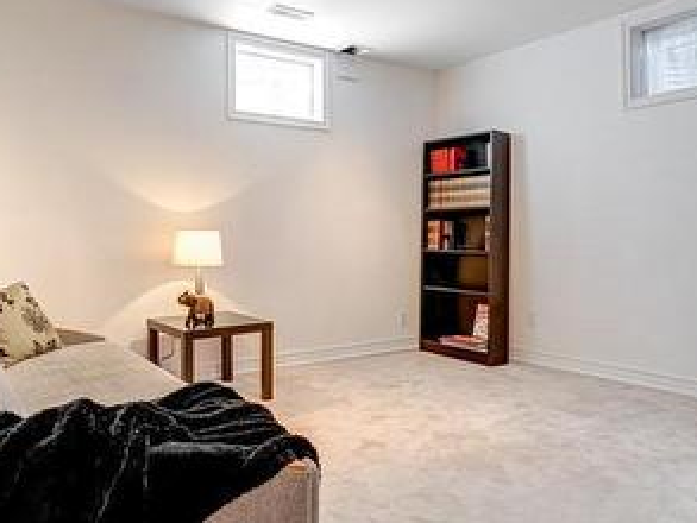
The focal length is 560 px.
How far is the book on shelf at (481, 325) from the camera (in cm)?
445.9
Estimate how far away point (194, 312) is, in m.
3.295
